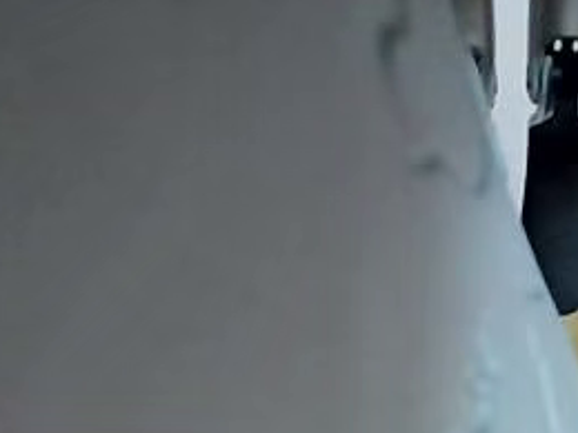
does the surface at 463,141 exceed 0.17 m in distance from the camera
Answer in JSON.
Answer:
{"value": false}
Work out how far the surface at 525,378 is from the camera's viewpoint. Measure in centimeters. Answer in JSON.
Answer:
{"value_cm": 9}
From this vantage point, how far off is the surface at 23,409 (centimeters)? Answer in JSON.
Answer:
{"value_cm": 5}
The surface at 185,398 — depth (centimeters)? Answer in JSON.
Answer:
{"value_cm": 5}
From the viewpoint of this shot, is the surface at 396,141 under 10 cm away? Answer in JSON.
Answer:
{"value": true}
